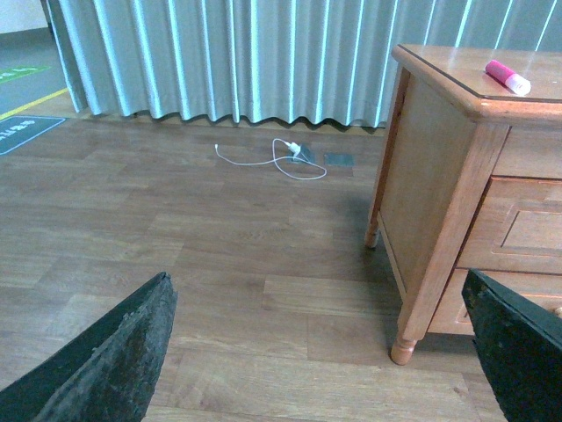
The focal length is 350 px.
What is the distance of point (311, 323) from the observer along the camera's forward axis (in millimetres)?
763

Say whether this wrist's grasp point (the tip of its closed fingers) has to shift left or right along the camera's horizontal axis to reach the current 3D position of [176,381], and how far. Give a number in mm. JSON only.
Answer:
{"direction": "left", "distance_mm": 200}

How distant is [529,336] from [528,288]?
1.873 ft

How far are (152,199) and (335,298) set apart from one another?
687 mm

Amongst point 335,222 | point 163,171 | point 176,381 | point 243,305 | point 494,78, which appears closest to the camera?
point 494,78

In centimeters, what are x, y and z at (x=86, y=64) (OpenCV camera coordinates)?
(-89.4, -69.8, 160.0)

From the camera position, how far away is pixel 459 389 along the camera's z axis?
2.083 feet

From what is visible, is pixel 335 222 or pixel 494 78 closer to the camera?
pixel 494 78

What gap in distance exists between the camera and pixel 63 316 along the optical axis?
75.5cm

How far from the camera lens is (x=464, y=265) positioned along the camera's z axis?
51.6 cm

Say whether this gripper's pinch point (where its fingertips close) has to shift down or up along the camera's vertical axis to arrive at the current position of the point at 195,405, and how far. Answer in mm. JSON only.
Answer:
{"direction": "down", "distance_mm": 305}

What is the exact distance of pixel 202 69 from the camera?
159.9 centimetres

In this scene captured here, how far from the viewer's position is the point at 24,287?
0.824 metres

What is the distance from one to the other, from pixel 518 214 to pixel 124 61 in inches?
66.59

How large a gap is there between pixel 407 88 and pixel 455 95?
0.994ft

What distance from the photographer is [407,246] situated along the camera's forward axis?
64.8 centimetres

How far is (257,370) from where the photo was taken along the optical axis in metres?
0.661

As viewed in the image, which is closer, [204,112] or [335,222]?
[335,222]

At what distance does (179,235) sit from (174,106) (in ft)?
3.139

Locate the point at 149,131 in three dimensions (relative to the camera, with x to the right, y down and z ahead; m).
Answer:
(-0.613, -0.397, 1.637)

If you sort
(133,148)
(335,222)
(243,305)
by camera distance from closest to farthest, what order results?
(243,305)
(335,222)
(133,148)

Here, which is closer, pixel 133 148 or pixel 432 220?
pixel 432 220

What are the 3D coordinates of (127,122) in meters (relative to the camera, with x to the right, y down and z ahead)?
(-0.754, -0.461, 1.721)

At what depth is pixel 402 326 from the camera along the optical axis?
62.5 centimetres

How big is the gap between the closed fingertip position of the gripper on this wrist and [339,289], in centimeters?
77.9

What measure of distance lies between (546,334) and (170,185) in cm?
124.4

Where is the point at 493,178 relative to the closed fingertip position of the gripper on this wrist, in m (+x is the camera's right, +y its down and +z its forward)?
(0.257, -0.068, 0.333)
